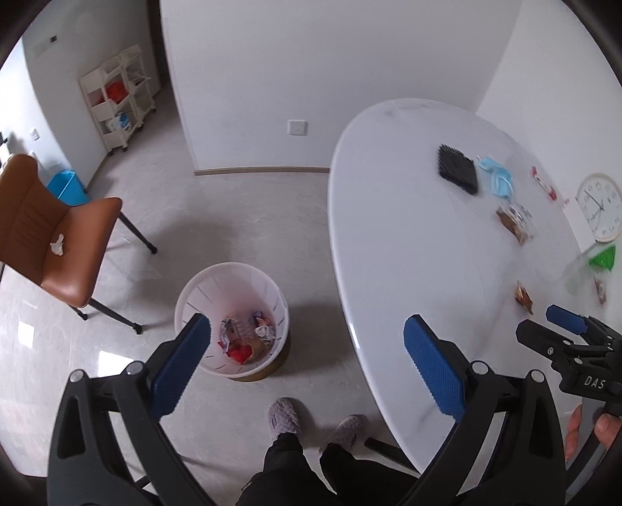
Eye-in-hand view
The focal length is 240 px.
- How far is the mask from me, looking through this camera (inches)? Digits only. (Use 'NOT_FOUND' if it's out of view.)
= 16.9
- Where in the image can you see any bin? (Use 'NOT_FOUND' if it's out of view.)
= <232, 318>
